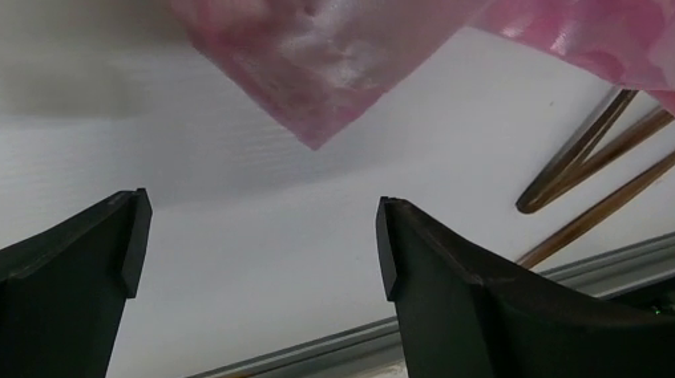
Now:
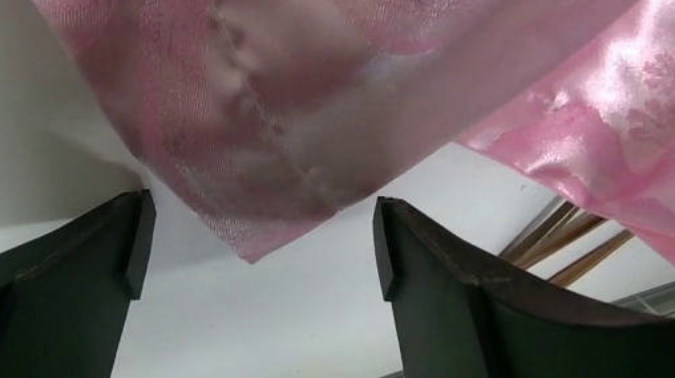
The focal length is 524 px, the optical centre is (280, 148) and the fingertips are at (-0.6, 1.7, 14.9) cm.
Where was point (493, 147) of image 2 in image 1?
[526, 33]
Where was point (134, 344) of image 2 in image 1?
[207, 270]
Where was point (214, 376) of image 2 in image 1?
[280, 299]
